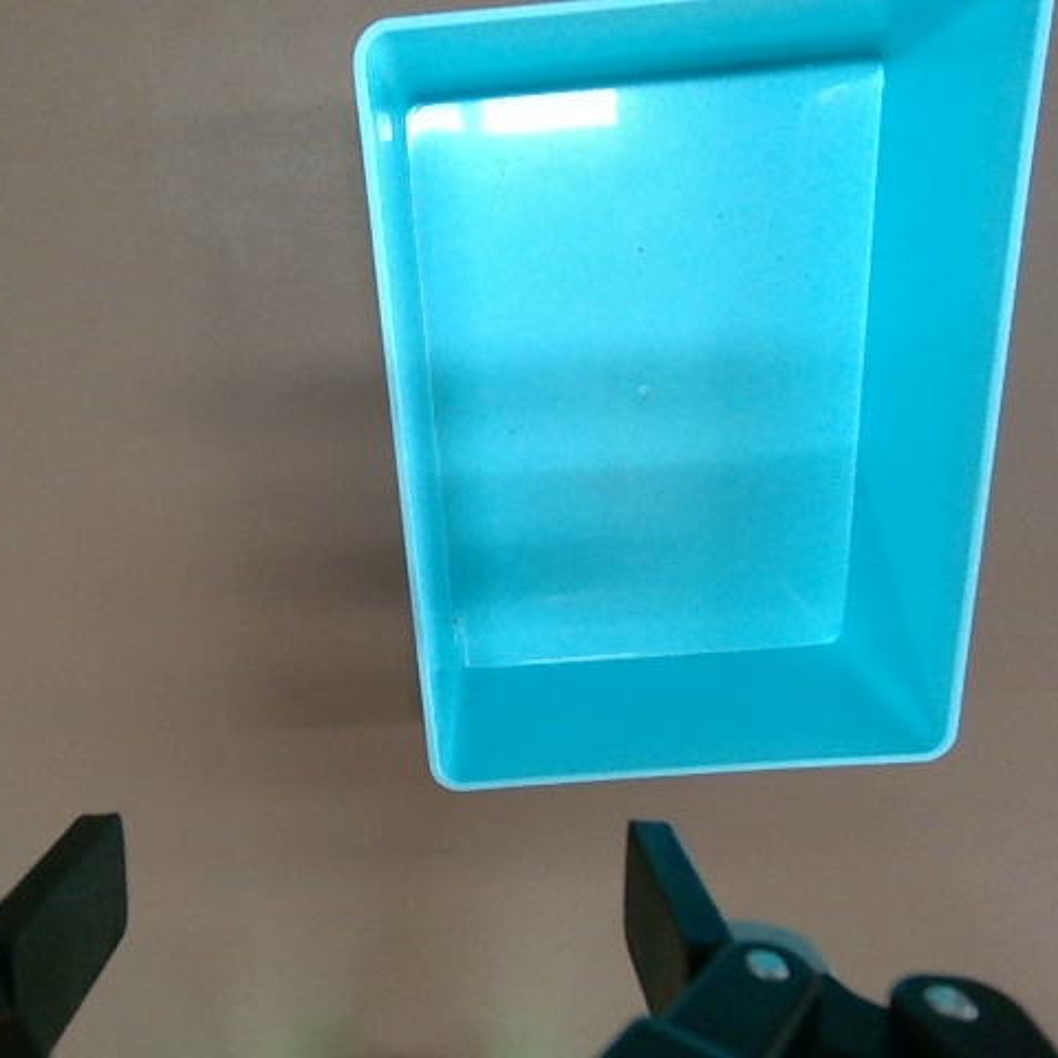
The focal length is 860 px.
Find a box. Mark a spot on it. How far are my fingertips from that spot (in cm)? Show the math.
Where the fingertips would meet: at (383, 843), depth ≈ 16.4 cm
Box: at (699, 743), depth ≈ 40.2 cm
Forward = object depth - fingertip depth = 40.2 - 16.4 = 23.8 cm
Right of the fingertips ≈ 13.4 cm
Down from the fingertips ≈ 4.0 cm
Distance = sqrt(forward^2 + right^2 + down^2) = sqrt(23.8^2 + 13.4^2 + 4.0^2) = 27.6 cm
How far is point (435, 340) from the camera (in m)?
0.431
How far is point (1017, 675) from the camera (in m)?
0.484
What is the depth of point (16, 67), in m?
0.396
